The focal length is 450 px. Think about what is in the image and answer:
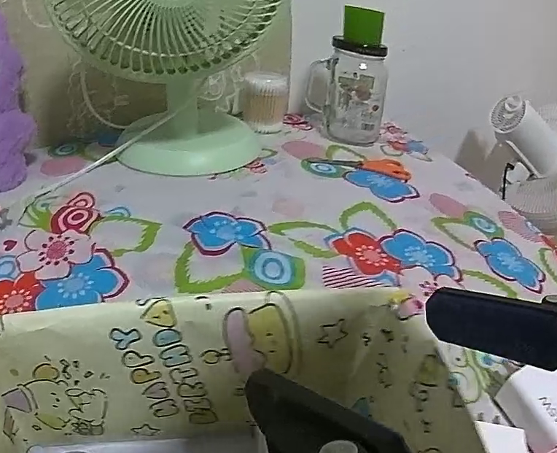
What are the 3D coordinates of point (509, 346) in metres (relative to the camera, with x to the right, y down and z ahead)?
(0.074, 0.031, 0.125)

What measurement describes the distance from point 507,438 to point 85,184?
17.17 inches

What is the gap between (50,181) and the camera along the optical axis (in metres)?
0.447

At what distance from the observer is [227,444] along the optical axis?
204 mm

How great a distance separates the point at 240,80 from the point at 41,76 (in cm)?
25.8

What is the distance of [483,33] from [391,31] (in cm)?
25.0

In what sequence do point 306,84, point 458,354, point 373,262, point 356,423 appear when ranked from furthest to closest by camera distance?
point 306,84
point 373,262
point 458,354
point 356,423

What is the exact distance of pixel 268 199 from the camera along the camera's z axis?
443 mm

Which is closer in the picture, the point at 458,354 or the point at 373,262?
the point at 458,354

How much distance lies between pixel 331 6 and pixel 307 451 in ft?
2.246

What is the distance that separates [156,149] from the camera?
0.477m

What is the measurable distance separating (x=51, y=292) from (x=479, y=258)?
15.07 inches

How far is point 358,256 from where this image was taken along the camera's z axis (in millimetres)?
379

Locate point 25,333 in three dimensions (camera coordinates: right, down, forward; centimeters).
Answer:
(-9.4, 3.7, 14.5)

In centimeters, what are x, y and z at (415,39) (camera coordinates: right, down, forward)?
(25.8, -34.3, 73.3)

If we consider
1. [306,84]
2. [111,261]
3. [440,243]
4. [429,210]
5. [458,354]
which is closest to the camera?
[458,354]

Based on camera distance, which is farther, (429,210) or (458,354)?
(429,210)

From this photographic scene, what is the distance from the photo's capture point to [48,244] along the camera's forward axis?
13.64 inches

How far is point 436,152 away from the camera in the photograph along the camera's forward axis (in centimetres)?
64.0

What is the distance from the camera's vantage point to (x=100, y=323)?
6.04 inches

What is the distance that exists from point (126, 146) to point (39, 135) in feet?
0.476

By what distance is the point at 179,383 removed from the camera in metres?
0.178
